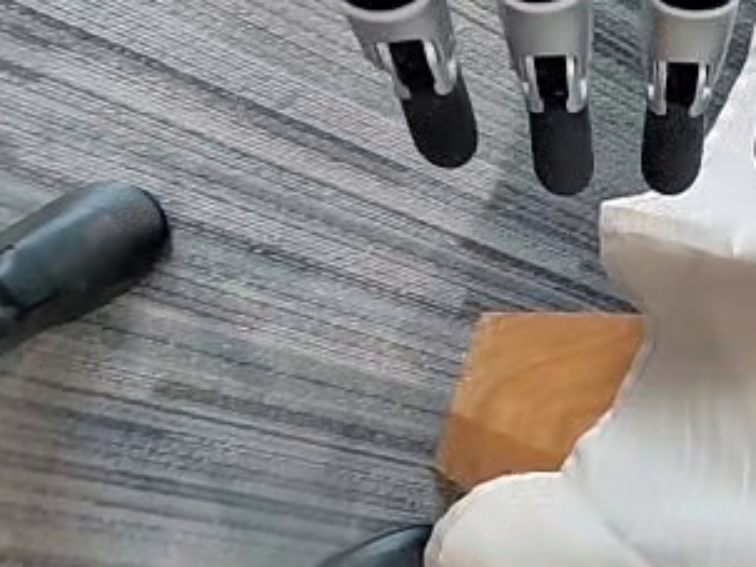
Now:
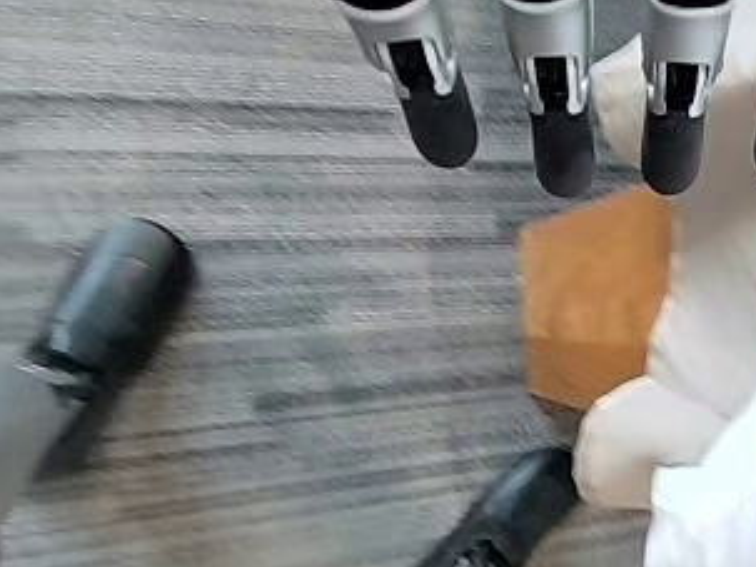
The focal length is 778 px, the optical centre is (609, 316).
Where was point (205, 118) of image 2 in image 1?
[233, 111]
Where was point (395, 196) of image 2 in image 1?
[378, 240]
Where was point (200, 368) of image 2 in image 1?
[119, 333]
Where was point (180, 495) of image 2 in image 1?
[40, 451]
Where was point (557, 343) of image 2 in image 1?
[480, 428]
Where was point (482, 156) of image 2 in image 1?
[469, 237]
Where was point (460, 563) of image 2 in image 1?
out of view
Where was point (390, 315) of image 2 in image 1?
[326, 349]
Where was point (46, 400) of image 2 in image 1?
out of view
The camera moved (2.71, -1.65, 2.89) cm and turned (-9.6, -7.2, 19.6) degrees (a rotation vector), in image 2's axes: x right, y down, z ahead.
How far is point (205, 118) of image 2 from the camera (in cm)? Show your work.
Same point in image 1: (233, 111)
Lens distortion: small
Without the rotation = (233, 111) rotated by (9.6, 7.2, -19.6) degrees = (265, 106)
Disparity in x = 265 - 205 = 60 px
Pixels from centre = 265 - 609 = -344 px
Depth = (focal length * move right - pixels from centre * move ahead) / disparity = (778 * 2.71 - (-344) * 2.89) / 60 = (2108.38 - (-994.16)) / 60 = 3102.54 / 60 = 51.7 cm
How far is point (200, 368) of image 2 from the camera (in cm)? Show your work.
Same point in image 1: (119, 333)
Lens distortion: small
Without the rotation = (119, 333) rotated by (9.6, 7.2, -19.6) degrees = (257, 344)
Disparity in x = 257 - 200 = 57 px
Pixels from centre = 257 - 609 = -352 px
Depth = (focal length * move right - pixels from centre * move ahead) / disparity = (778 * 2.71 - (-352) * 2.89) / 57 = (2108.38 - (-1017.28)) / 57 = 3125.66 / 57 = 54.8 cm
